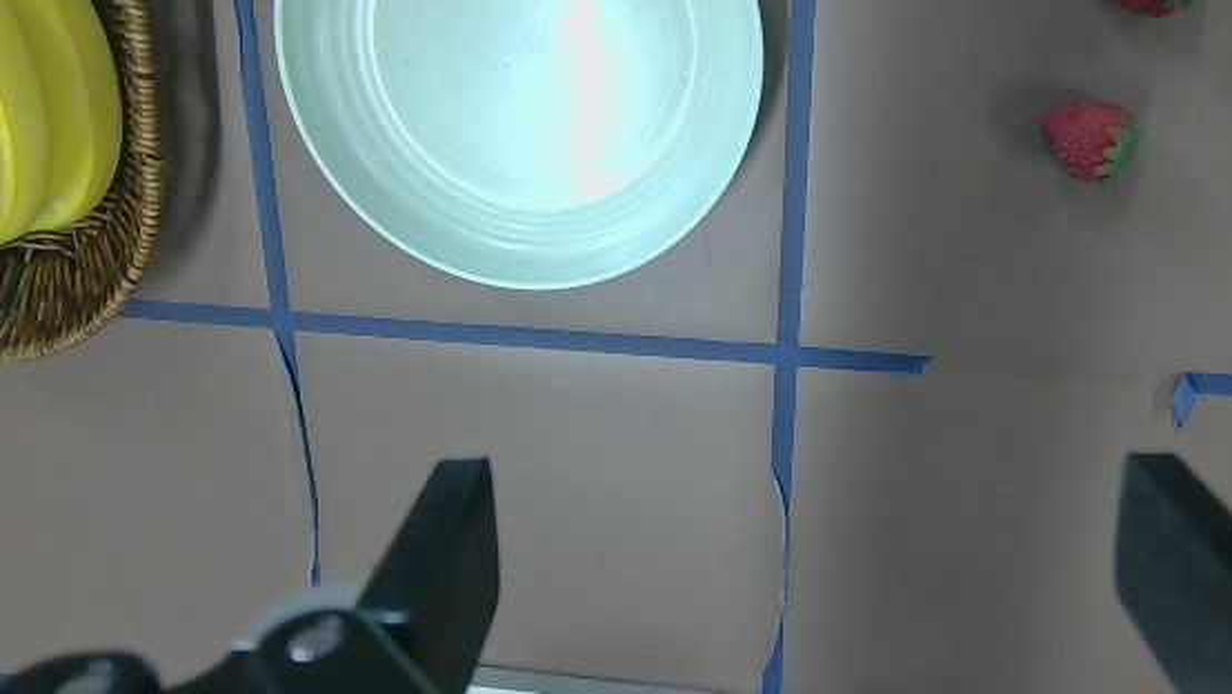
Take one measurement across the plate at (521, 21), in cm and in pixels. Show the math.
True span: about 19.5 cm
Opposite edges: (276, 37), (761, 37)
Apparent span = 761 - 276 = 485 px
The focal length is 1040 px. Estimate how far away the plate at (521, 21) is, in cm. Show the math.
Depth = focal length * true span / apparent span = 1040 * 19.5 / 485 = 41.8 cm
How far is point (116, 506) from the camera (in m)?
0.533
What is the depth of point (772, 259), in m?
0.446
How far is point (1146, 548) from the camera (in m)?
0.135
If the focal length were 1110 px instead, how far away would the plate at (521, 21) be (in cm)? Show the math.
Depth = focal length * true span / apparent span = 1110 * 19.5 / 485 = 44.6 cm
